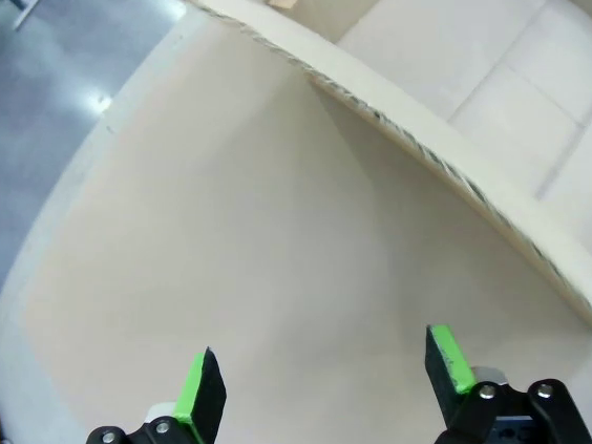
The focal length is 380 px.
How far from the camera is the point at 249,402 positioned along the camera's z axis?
12.63 inches

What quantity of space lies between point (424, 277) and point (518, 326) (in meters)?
0.092

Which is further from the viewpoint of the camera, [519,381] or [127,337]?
[127,337]

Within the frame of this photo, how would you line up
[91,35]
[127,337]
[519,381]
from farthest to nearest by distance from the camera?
1. [91,35]
2. [127,337]
3. [519,381]

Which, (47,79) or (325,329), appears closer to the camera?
(325,329)

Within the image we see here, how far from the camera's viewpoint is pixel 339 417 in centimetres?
29.7

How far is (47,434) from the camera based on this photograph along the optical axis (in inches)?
56.96

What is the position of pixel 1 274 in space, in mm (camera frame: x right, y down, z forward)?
(-1686, 294, 1702)

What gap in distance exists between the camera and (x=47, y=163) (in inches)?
65.43

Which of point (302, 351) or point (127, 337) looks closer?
point (302, 351)

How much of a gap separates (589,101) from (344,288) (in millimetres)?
285

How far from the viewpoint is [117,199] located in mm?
384

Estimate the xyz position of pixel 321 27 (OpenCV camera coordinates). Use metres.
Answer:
(0.023, -0.164, 0.292)

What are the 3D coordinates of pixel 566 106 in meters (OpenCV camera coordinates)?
(0.241, -0.103, 0.266)

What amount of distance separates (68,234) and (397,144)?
382mm

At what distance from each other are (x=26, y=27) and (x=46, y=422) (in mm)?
2585

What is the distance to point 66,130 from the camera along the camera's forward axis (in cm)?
164.7

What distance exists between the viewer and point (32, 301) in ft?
1.376

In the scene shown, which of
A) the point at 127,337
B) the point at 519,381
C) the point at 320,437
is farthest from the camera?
the point at 127,337

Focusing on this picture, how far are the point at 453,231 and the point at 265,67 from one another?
0.230 m

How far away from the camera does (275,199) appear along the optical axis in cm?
33.2

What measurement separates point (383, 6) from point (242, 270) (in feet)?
0.936

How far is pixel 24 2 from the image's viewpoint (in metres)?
1.983
